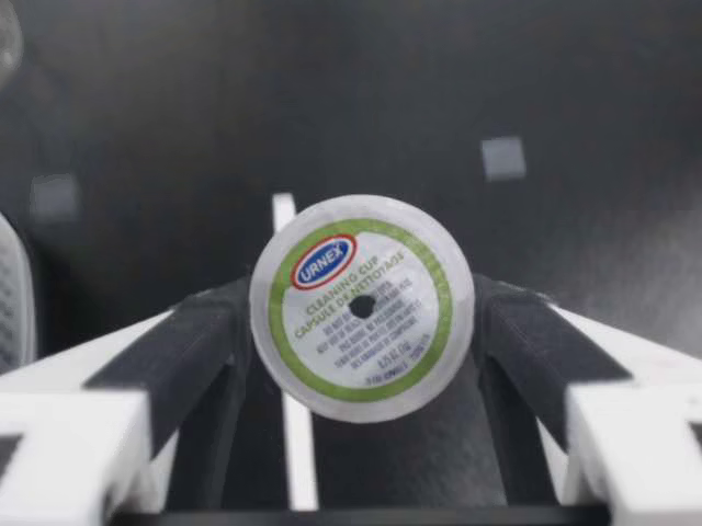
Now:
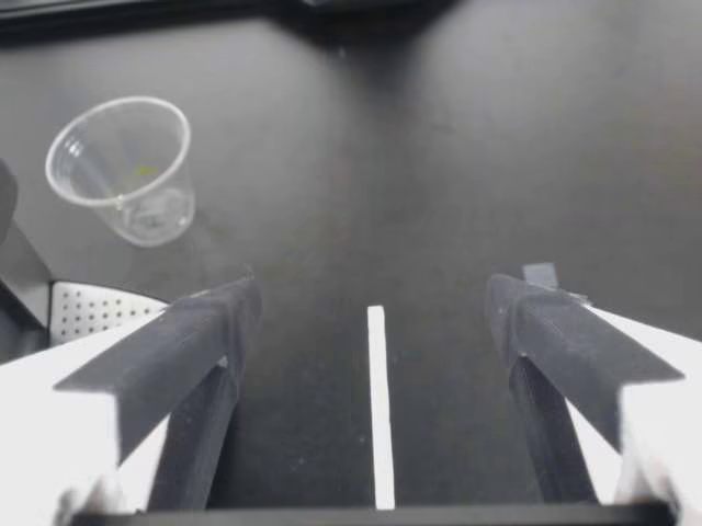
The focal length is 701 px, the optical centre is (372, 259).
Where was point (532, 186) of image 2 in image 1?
[512, 40]
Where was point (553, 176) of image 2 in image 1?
[540, 27]
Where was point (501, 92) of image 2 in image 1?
out of view
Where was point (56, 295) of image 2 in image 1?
out of view
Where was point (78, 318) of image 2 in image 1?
out of view
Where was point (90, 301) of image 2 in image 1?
out of view
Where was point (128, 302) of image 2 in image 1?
out of view
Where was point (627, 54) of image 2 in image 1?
out of view
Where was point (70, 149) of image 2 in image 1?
out of view
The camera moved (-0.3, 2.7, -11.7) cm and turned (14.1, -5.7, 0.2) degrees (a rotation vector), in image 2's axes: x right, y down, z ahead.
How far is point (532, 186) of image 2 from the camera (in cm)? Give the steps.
Same point in image 1: (512, 40)
Lens distortion: small
Corrected for the turn = (512, 40) rotated by (-14.1, 5.7, -0.2) degrees = (578, 216)
Disparity in x = 578 - 532 = 46 px
Pixels from centre = 578 - 372 = 206 px
Depth = (focal length * move right - pixels from centre * move ahead) / disparity = (701 * (-0.3) - 206 * (-11.7)) / 46 = (-210.3 - (-2410.2)) / 46 = 2199.9 / 46 = 47.8 cm
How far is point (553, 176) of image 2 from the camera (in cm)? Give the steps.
Same point in image 1: (540, 27)
Lens distortion: small
Corrected for the turn = (540, 27) rotated by (-14.1, 5.7, -0.2) degrees = (605, 203)
Disparity in x = 605 - 553 = 52 px
Pixels from centre = 605 - 372 = 233 px
Depth = (focal length * move right - pixels from centre * move ahead) / disparity = (701 * (-0.3) - 233 * (-11.7)) / 52 = (-210.3 - (-2726.1)) / 52 = 2515.8 / 52 = 48.4 cm
